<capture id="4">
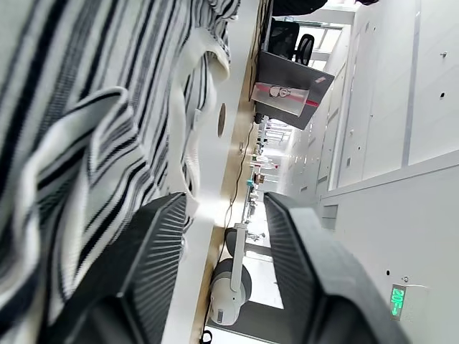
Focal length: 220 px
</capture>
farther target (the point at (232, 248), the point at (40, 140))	The point at (232, 248)
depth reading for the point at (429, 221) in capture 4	206.5 cm
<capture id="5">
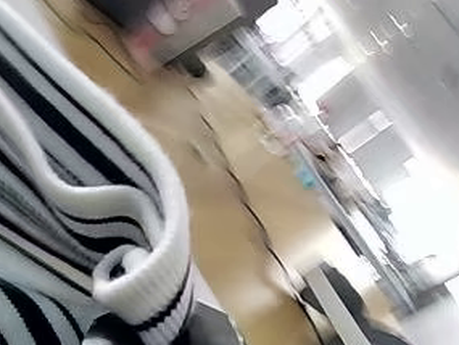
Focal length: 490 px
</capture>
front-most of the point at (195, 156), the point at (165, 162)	The point at (165, 162)
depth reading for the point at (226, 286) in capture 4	52.6 cm
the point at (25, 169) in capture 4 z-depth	7.0 cm
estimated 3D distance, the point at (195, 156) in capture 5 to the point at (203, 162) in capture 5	2.0 cm
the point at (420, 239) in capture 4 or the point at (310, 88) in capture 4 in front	The point at (310, 88) in capture 4
